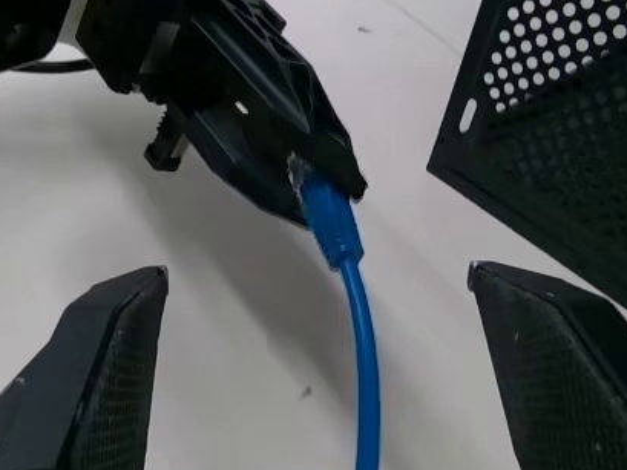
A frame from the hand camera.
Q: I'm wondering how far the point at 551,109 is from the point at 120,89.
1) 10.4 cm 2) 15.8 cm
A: 2) 15.8 cm
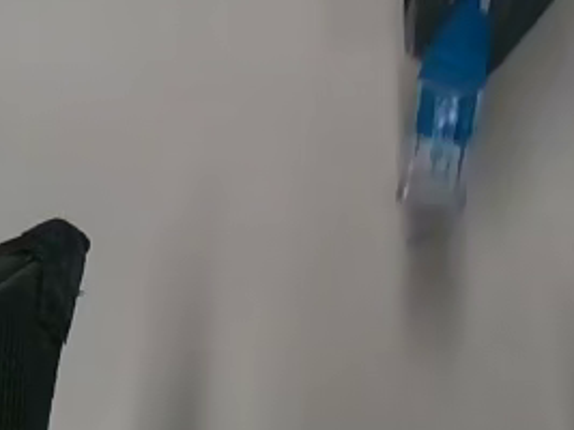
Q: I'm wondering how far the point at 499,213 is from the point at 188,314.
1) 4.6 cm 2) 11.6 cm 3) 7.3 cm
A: 3) 7.3 cm
